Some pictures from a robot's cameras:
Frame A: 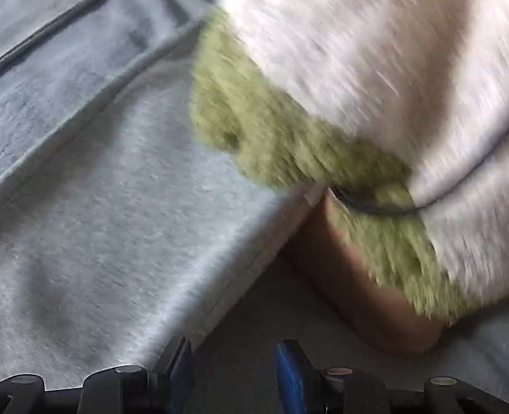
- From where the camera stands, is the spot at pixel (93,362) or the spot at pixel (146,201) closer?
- The spot at pixel (93,362).
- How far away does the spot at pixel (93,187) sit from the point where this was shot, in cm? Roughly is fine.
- Approx. 25 cm.
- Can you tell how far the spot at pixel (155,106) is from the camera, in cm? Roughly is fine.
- Approx. 30 cm.
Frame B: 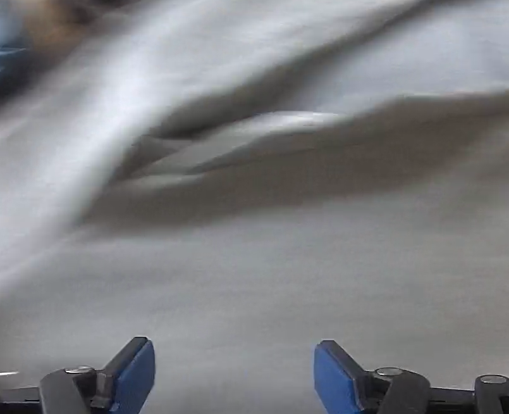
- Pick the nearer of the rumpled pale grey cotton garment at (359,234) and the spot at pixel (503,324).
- The spot at pixel (503,324).
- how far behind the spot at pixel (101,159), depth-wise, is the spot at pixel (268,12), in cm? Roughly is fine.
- Approx. 11 cm.
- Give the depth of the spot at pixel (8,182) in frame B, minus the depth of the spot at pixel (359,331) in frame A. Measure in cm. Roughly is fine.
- 13 cm.
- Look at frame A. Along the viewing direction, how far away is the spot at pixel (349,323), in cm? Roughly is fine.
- Approx. 18 cm.
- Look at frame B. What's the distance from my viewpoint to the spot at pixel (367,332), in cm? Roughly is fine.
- Approx. 19 cm.
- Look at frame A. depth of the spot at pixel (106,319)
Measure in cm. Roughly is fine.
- Approx. 19 cm.
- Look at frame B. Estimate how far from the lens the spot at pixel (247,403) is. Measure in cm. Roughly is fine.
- Approx. 18 cm.
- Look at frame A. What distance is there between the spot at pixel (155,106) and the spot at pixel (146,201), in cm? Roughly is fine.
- Approx. 9 cm.
